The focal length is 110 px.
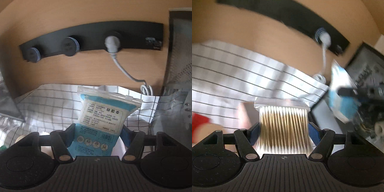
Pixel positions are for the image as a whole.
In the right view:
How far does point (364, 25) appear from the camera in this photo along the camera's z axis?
1.011ft

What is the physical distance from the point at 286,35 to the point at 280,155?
35.0 cm

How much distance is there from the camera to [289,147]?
0.391 feet

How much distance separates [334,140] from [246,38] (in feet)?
1.14

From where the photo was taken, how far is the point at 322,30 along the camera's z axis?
29.6 cm

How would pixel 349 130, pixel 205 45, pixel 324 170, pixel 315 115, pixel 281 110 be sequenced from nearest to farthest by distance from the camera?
1. pixel 324 170
2. pixel 281 110
3. pixel 205 45
4. pixel 349 130
5. pixel 315 115

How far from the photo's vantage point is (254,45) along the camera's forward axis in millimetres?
316

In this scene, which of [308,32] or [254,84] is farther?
[254,84]

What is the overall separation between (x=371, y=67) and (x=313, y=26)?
23.8cm

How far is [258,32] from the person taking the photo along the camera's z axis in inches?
11.41

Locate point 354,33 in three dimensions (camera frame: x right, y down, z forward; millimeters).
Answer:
(274, -257, 335)

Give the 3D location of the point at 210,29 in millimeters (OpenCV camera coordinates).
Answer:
(-236, -208, 227)

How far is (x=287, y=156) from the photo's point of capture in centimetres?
6.1

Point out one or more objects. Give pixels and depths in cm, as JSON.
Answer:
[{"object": "checked cloth", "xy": [224, 71], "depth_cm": 31.1}]

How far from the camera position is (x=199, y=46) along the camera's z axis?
24.4 cm

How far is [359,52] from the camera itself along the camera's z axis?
30.9 centimetres

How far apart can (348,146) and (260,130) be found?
99mm

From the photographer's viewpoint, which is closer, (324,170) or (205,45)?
(324,170)
